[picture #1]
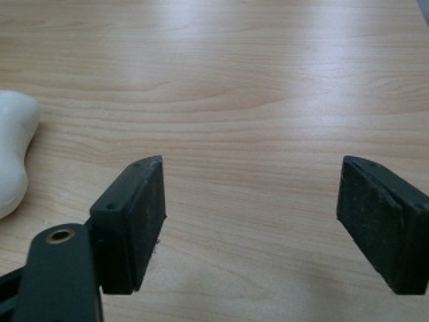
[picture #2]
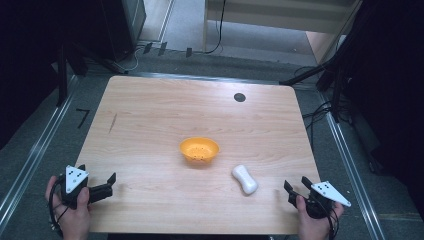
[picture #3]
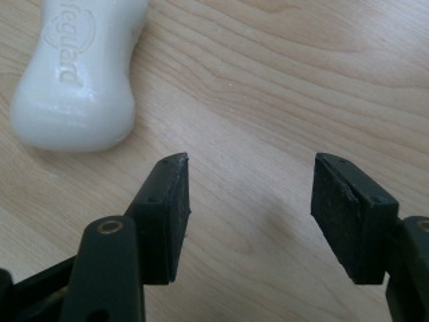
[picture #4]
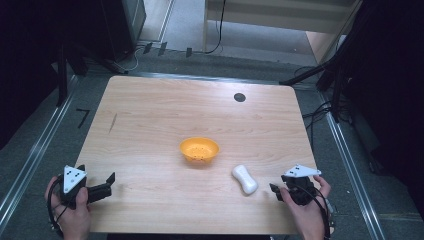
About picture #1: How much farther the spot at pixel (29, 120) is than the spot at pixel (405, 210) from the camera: 4 in.
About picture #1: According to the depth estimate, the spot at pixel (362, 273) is 4 in from the camera.
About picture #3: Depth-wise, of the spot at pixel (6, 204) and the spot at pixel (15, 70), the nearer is the spot at pixel (6, 204).
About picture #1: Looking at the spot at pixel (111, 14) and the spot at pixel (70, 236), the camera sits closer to the spot at pixel (70, 236).
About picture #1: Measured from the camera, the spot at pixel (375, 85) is 8 in away.
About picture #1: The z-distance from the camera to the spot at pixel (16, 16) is 14 in.
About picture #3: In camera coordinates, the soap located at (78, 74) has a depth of 5 in.
